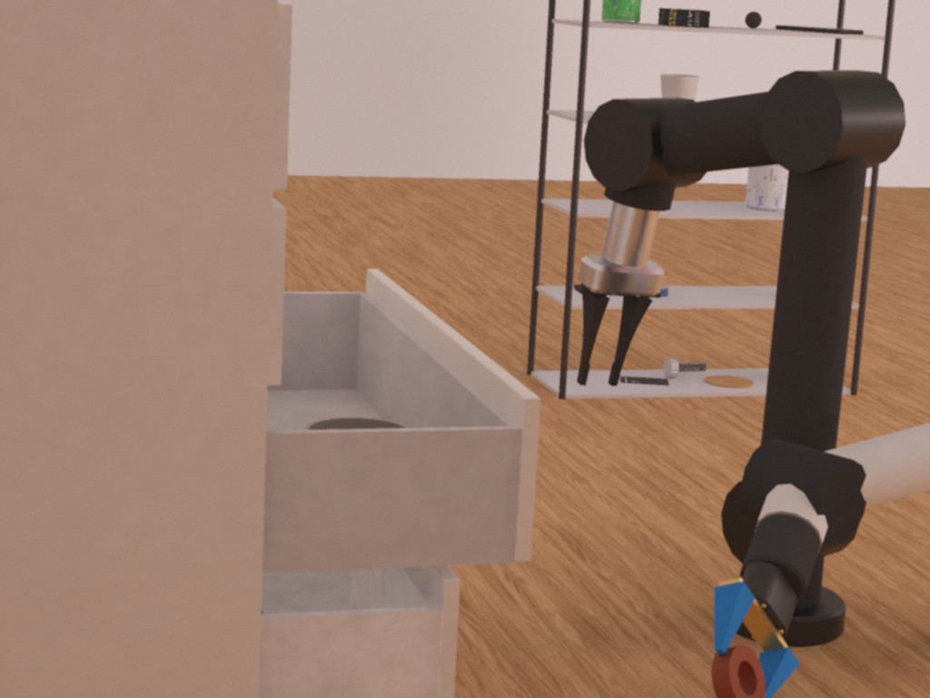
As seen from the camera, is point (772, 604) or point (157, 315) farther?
point (772, 604)

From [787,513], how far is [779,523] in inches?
0.71

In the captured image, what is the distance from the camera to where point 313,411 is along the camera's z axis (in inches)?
68.35

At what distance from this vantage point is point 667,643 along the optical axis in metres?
1.963

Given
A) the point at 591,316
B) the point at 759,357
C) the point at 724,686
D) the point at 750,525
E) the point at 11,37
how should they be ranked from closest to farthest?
the point at 11,37 < the point at 724,686 < the point at 750,525 < the point at 591,316 < the point at 759,357

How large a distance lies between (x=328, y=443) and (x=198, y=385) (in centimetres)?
10.6

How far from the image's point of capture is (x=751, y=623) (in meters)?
1.700

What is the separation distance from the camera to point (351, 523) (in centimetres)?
129.1

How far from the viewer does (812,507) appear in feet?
5.840

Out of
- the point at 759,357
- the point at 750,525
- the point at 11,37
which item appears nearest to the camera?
the point at 11,37

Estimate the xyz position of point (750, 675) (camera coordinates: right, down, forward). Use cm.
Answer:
(26.4, 30.1, 165.9)

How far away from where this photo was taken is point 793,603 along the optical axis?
1.726 meters

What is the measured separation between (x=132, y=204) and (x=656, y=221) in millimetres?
1040

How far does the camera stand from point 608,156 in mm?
2082

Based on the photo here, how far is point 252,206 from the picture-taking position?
1.208 metres

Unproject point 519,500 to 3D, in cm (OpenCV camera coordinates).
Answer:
(4.0, 11.1, 131.9)

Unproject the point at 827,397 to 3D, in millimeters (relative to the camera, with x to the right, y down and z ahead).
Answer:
(392, 53, 1944)

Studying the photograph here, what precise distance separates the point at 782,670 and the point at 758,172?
1.597 metres

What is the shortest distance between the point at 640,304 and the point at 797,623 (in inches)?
17.09

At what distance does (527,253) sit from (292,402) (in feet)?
9.536

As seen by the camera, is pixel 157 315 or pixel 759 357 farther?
pixel 759 357

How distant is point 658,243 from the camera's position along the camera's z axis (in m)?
4.934

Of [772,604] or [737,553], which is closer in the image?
[772,604]
